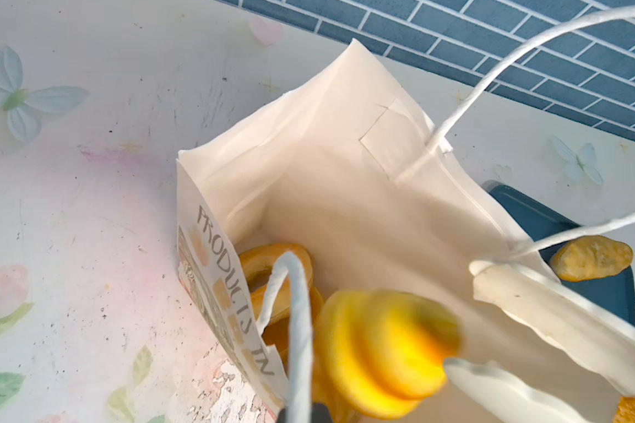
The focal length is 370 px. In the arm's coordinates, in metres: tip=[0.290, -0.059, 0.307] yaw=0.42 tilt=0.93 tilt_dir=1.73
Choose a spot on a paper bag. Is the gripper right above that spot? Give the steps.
Paper bag: at (324, 175)
Spot straight below the gripper: (196, 396)
Gap right in the image ≈ 0.057 m
Gap up in the image ≈ 0.132 m
Image right, in the arm's axes = (cos(yaw), sin(yaw)) = (cos(0.42), sin(0.42)) = (0.913, 0.408)
Image up, in the arm's axes = (-sin(yaw), cos(yaw)) = (-0.408, 0.913)
Move = gap right * image right + gap up * image up = 0.057 * (0.913, 0.408) + 0.132 * (-0.408, 0.913) = (-0.002, 0.144) m
Target = tip + move = (0.290, -0.059) + (-0.002, 0.144) = (0.288, 0.085) m
Distance to move = sqrt((-0.002)^2 + 0.144^2) = 0.144 m
Lined up (within 0.02 m)? 0.144 >= 0.02, so no
